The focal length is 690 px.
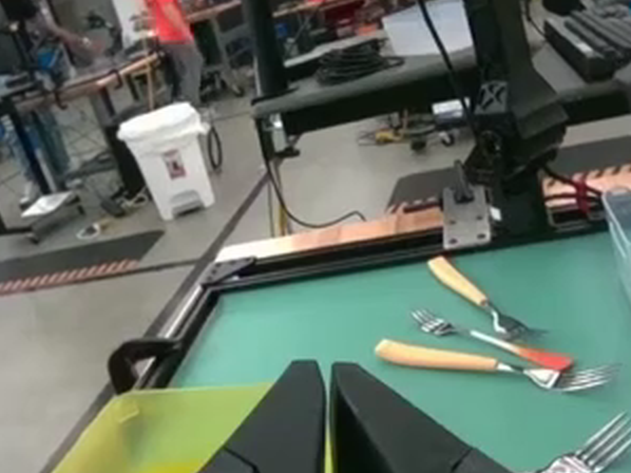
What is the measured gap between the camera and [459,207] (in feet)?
2.774

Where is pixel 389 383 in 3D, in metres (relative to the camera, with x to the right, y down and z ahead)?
(0.062, 0.126, 0.586)

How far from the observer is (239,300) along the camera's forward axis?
80.7cm

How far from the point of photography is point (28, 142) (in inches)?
190.51

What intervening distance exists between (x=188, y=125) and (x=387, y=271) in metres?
3.478

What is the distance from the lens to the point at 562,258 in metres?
0.700

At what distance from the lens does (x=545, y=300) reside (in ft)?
2.097

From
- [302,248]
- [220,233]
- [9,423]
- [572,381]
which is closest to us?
[572,381]

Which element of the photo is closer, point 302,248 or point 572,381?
point 572,381

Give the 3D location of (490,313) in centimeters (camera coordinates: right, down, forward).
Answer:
(16.1, 7.2, 64.4)

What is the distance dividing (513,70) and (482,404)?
0.330 metres

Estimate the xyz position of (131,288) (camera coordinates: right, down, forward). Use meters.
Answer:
(-0.946, 0.266, 3.442)

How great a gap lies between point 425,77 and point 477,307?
54.6 cm

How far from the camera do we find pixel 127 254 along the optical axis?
3.918 metres

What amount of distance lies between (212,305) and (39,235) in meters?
4.366

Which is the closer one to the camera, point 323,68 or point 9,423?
point 323,68

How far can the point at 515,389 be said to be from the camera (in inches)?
21.08

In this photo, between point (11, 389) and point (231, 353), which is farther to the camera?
point (11, 389)

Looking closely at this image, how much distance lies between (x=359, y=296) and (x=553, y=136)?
0.254 meters

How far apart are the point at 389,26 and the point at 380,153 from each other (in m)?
2.881

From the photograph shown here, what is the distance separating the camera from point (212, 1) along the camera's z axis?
5.898 metres

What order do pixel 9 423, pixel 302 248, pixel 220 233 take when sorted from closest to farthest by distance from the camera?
pixel 302 248
pixel 9 423
pixel 220 233

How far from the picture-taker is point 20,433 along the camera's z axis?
245.6cm
